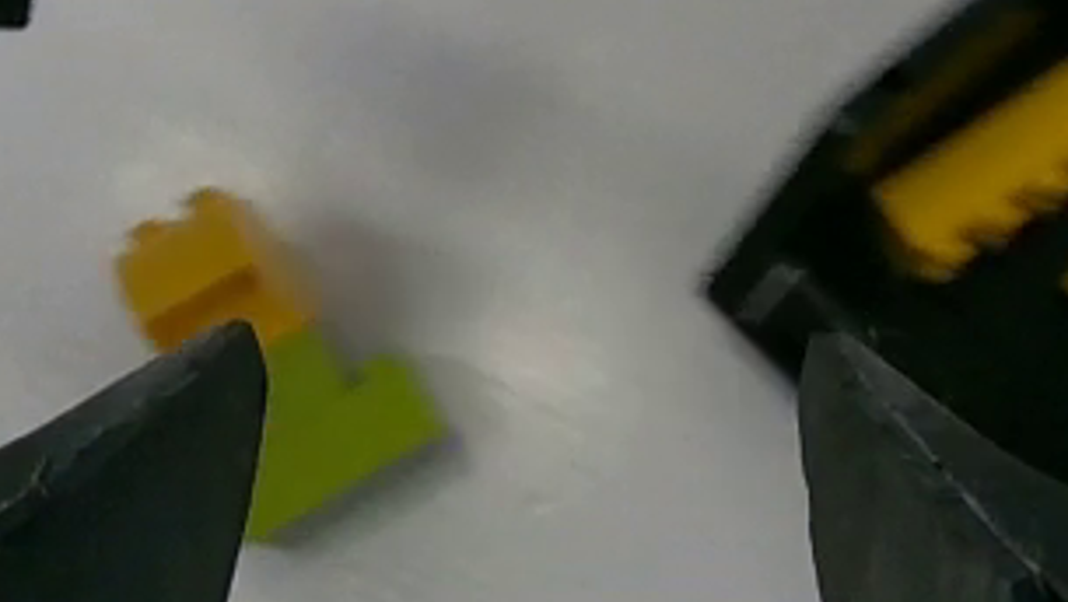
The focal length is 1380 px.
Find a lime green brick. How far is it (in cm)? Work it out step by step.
Position in the image: (341, 425)
Edges: (271, 344), (351, 488)
Apparent span = √((351 - 271)² + (488 - 344)²) = 165 px
Real span ≈ 4.0 cm
Depth = focal length · real span / apparent span = 1380 · 4.0 / 165 = 33.5 cm
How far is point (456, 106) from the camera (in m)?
0.394
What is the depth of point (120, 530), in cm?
10.7
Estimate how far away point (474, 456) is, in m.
0.362
